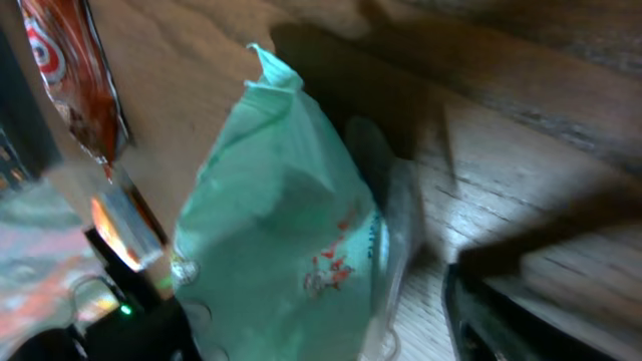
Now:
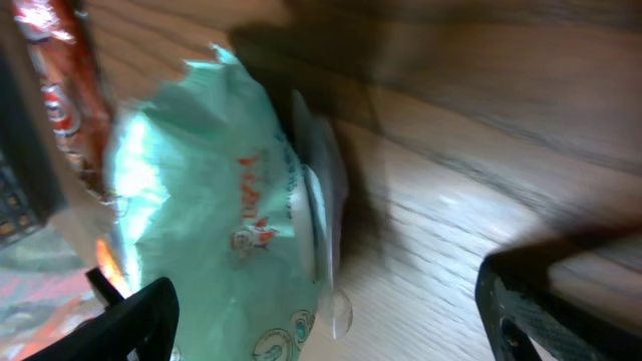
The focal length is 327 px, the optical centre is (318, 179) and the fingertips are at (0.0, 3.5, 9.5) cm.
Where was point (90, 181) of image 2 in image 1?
[81, 134]
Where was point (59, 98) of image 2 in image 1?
[41, 37]
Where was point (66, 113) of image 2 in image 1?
[48, 54]
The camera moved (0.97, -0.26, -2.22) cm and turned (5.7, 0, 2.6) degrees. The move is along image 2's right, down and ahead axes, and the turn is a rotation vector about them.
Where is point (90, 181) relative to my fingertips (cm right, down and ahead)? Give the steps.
Same point in image 1: (81, 134)
Lens distortion: small
Without the rotation = (81, 134) rotated by (-5.7, 0, -2.6) degrees = (82, 177)
Parallax in x = 82 - 90 = -8 px, too small to triangulate
Depth by eye ≈ 23.8 cm
Right of the camera ≈ -16.8 cm
Down from the camera ≈ 0.1 cm
From the fingertips = (right, down, depth) - fingertips = (-16.8, 0.1, 23.8) - (0.0, 3.5, 9.5) = (-16.8, -3.4, 14.3) cm
Would the fingertips close on that exact spot? no
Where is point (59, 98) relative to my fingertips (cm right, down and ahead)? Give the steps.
Same point in image 1: (41, 37)
Lens distortion: small
Without the rotation = (41, 37) rotated by (-5.7, 0, -2.6) degrees = (45, 86)
Parallax in x = 45 - 59 = -14 px
Pixels from centre = 45 - 318 = -273 px
Depth = (focal length × move right - pixels from centre × move ahead) / parallax = (327 × 0.97 - (-273) × (-2.22)) / (-14) = (317.19 - 606.06) / (-14) = -288.87 / (-14) = 20.6 cm
Right of the camera ≈ -16.5 cm
Down from the camera ≈ -5.1 cm
From the fingertips = (right, down, depth) - fingertips = (-16.5, -5.1, 20.6) - (0.0, 3.5, 9.5) = (-16.5, -8.6, 11.1) cm
Would the fingertips close on that exact spot? no
